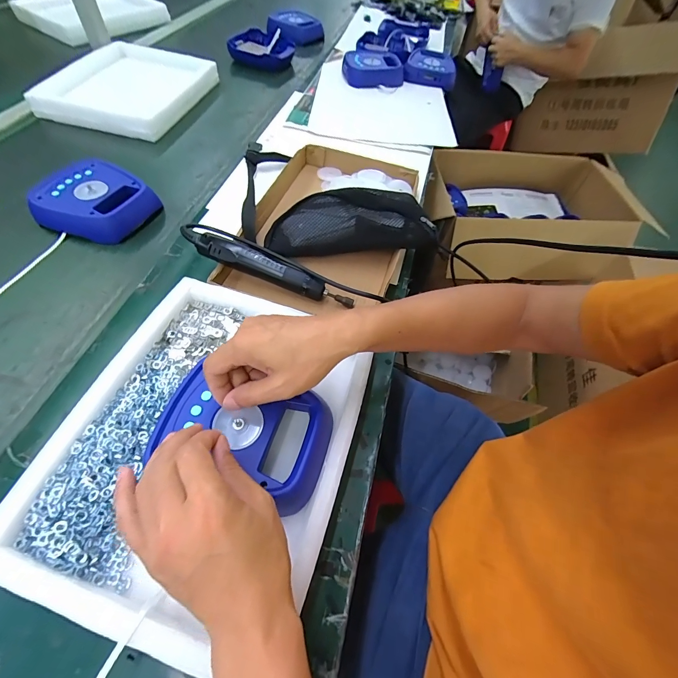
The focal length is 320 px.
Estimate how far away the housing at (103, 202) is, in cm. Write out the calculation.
Opposite edges: (37, 184), (155, 216)
Actual size ~ 21.3 cm
Size in pixels = sqrt((155 - 37)**2 + (216 - 184)**2) = 122 px
Depth = focal length * actual size / size in pixels = 320 * 21.3 / 122 = 55.9 cm
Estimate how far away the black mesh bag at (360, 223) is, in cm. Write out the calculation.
Opposite edges: (264, 239), (435, 226)
Actual size ~ 29.4 cm
Size in pixels = sqrt((435 - 264)**2 + (239 - 226)**2) = 171 px
Depth = focal length * actual size / size in pixels = 320 * 29.4 / 171 = 55.0 cm
